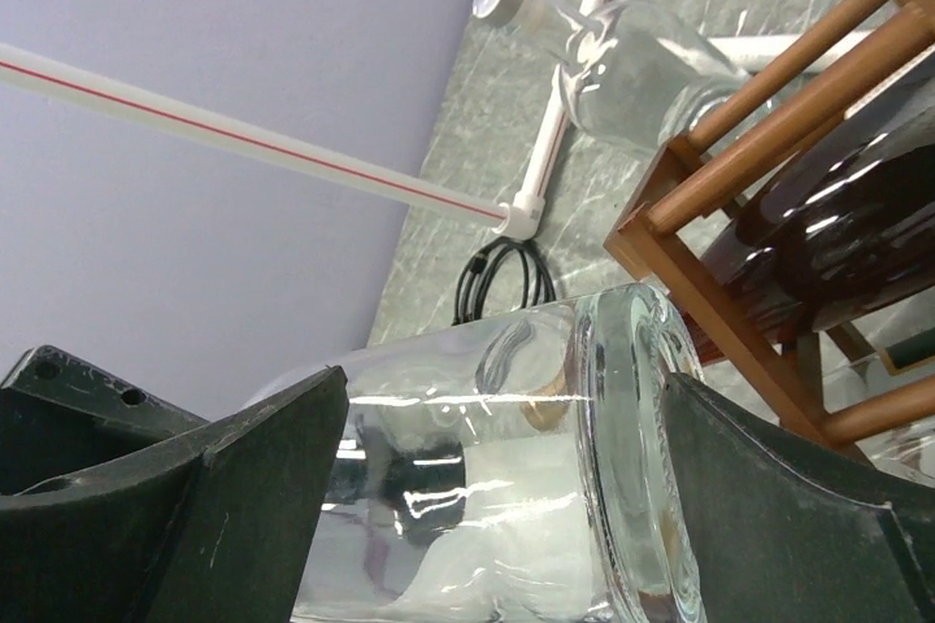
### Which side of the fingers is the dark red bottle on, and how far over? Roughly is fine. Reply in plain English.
14 cm right.

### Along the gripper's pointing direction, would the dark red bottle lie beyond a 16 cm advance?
No.

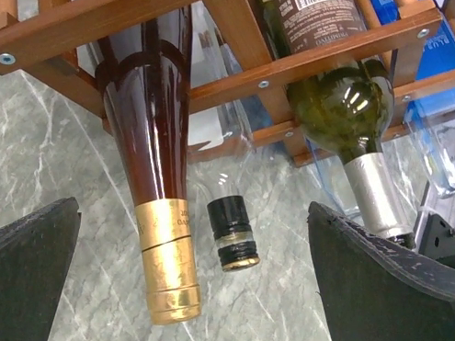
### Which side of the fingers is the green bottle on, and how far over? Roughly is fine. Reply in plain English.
10 cm right.

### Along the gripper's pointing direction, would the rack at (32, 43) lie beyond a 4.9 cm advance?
Yes.

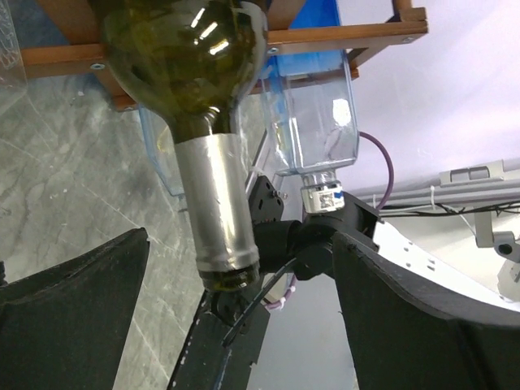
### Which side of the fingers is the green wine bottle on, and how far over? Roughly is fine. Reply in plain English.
2 cm left.

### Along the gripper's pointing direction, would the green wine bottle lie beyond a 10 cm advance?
No.

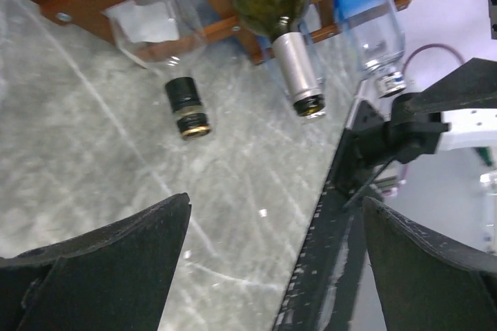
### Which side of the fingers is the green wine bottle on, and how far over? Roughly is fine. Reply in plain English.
1 cm left.

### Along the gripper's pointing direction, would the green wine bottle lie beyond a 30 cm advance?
No.

